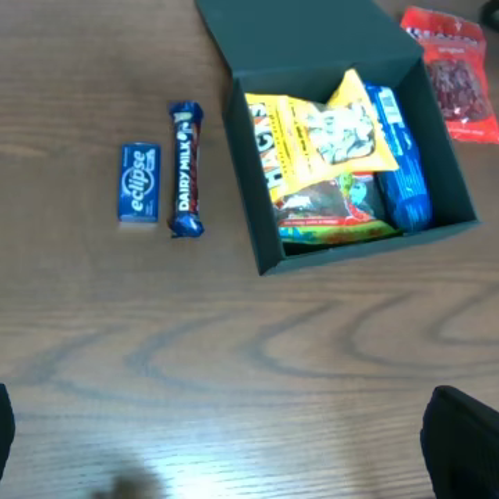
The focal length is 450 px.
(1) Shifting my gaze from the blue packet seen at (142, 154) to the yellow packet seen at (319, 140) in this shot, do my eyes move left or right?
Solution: right
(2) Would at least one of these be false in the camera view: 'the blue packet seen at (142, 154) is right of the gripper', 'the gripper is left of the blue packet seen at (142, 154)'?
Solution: yes
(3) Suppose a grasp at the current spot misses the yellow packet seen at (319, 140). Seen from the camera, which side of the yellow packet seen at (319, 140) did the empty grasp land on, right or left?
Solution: left
